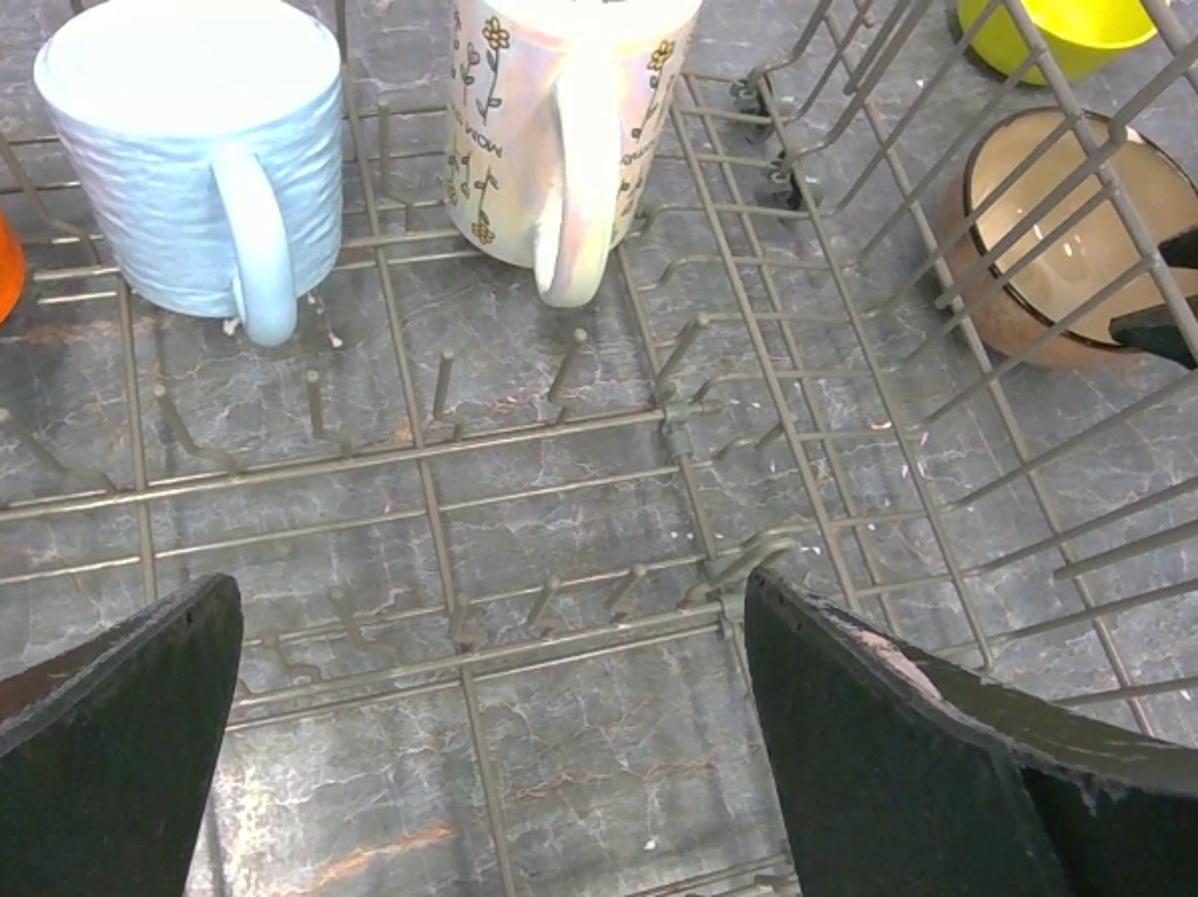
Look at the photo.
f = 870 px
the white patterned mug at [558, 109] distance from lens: 0.285 metres
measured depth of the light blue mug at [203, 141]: 0.274 metres
